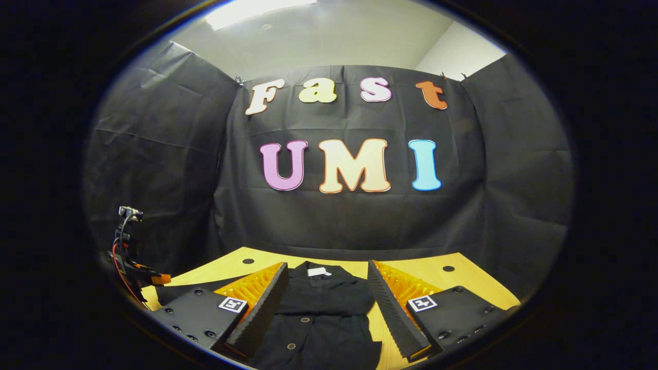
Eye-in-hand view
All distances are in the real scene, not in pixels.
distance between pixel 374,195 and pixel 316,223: 347 millimeters
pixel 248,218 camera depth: 973 millimeters
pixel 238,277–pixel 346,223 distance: 594 millimeters
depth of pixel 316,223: 899 millimeters
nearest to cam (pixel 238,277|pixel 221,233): pixel 238,277
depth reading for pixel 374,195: 821 millimeters
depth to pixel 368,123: 805 millimeters
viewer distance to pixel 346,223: 869 millimeters
